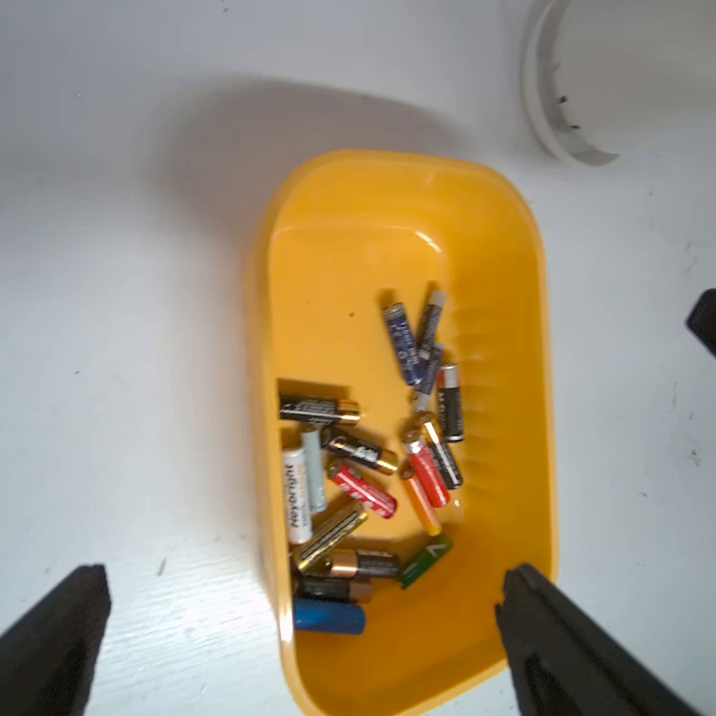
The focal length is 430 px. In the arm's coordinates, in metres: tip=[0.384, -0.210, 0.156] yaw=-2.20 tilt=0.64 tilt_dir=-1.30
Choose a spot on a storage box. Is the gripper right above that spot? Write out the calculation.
Storage box: at (402, 166)
Spot straight below the gripper: (195, 451)
Error right in the image: about 0.082 m
Error up in the image: about 0.128 m
Image right, in the arm's axes = (cos(yaw), sin(yaw)) = (cos(-2.20), sin(-2.20)) = (-0.589, -0.808)
Image up, in the arm's axes = (-sin(yaw), cos(yaw)) = (0.808, -0.589)
Move = error right * image right + error up * image up = 0.082 * (-0.589, -0.808) + 0.128 * (0.808, -0.589) = (0.055, -0.142) m
Target = tip + move = (0.384, -0.210) + (0.055, -0.142) = (0.439, -0.352) m
Length of the move = sqrt(0.055^2 + (-0.142)^2) = 0.152 m
Lined up (within 0.02 m)? 0.152 >= 0.02, so no
